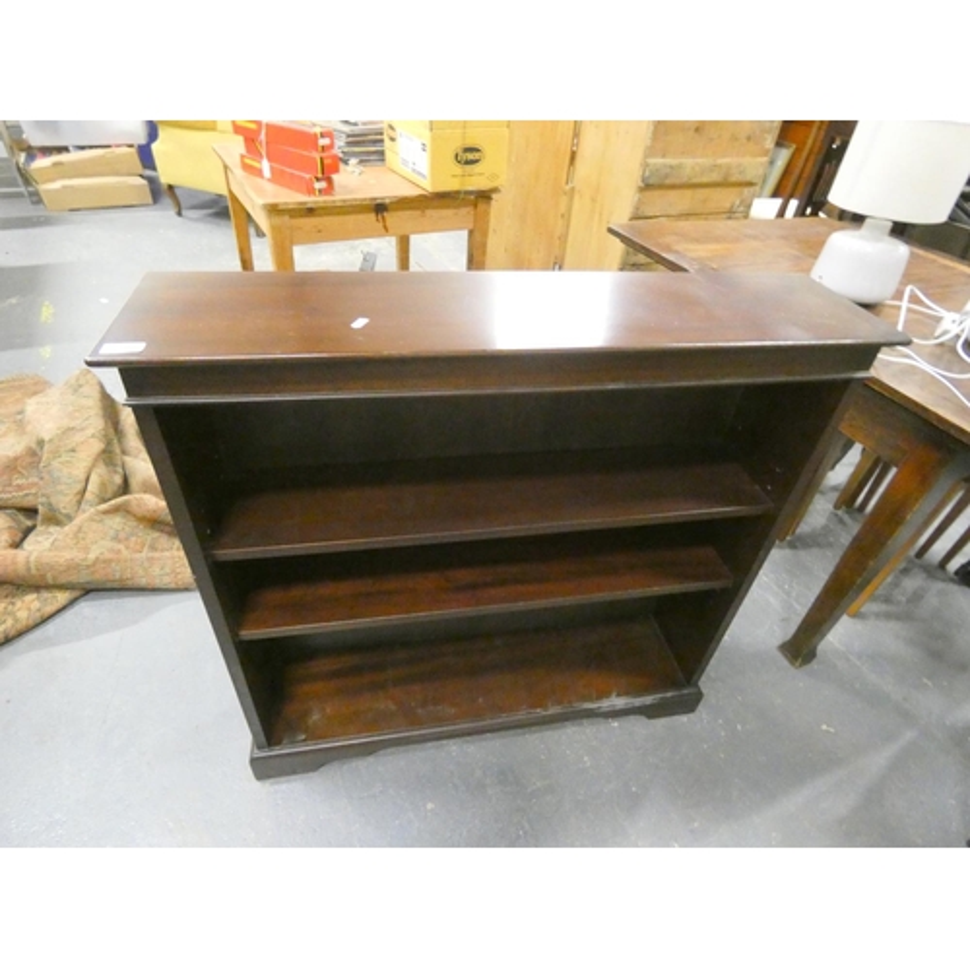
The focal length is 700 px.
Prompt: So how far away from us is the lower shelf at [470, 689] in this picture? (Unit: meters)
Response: About 1.488m

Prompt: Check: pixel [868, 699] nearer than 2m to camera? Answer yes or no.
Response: Yes

